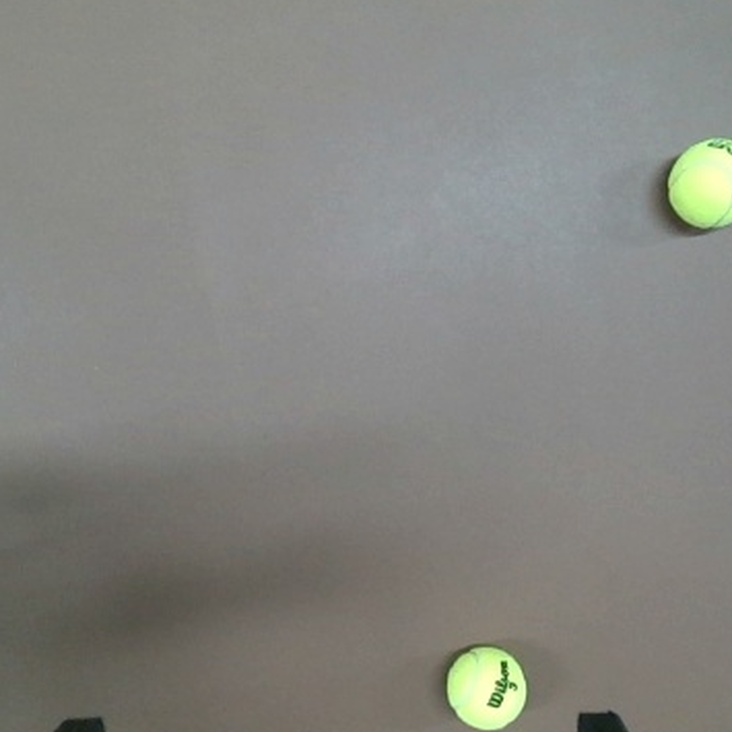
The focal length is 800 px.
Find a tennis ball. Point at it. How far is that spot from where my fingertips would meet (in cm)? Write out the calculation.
Where the fingertips would meet: at (343, 726), depth: about 16.4 cm
Tennis ball: at (714, 180), depth: about 60.0 cm
Ahead = object depth - fingertip depth = 60.0 - 16.4 = 43.6 cm
Right of the fingertips: about 25.1 cm
Down from the fingertips: about -25.3 cm
Straight-line distance = sqrt(ahead^2 + right^2 + down^2) = sqrt(43.6^2 + 25.1^2 + (-25.3)^2) = 56.3 cm
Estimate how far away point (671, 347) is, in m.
0.677
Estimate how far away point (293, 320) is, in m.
0.671
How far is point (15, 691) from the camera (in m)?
0.726
